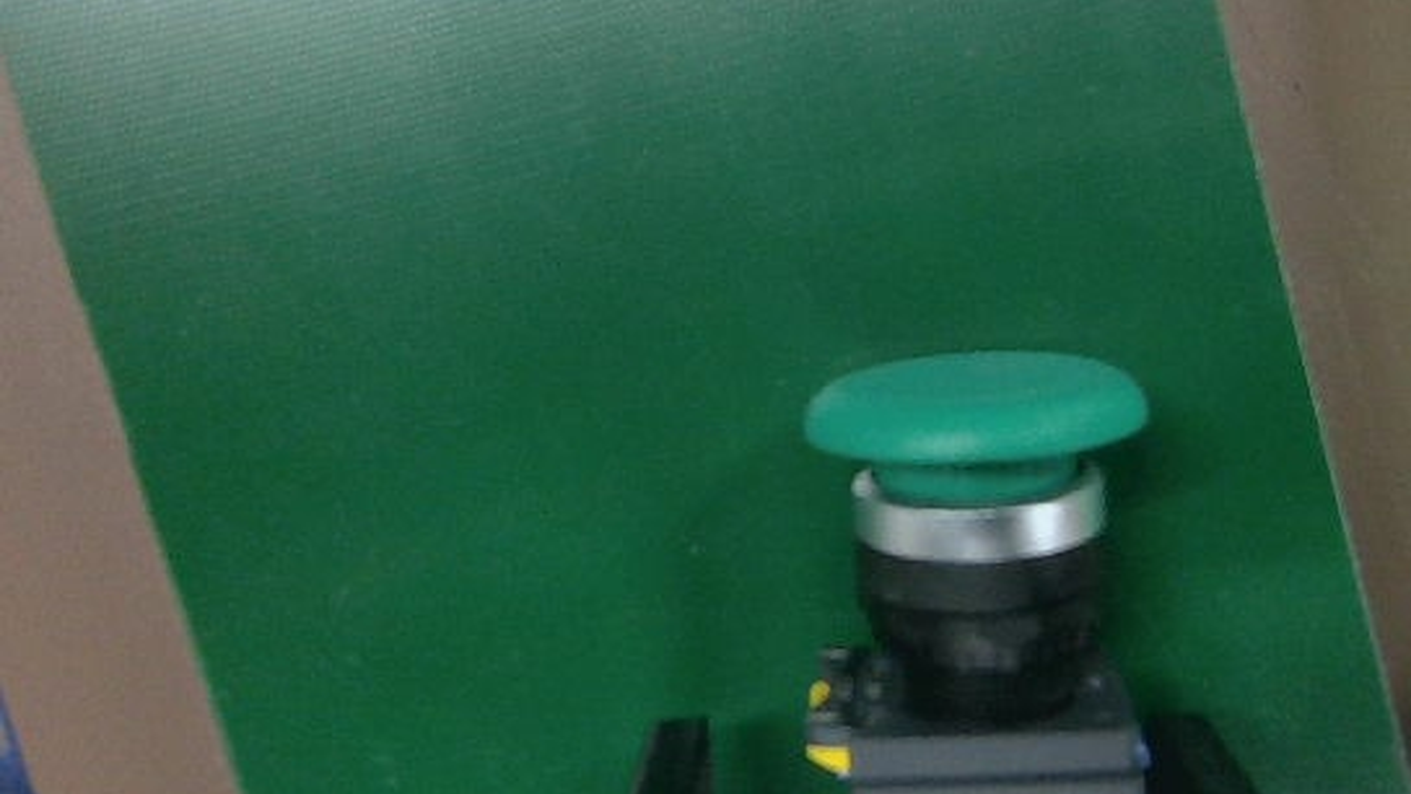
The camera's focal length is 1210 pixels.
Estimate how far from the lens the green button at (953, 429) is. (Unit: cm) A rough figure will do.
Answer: 13 cm
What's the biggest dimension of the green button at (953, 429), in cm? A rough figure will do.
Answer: 4 cm
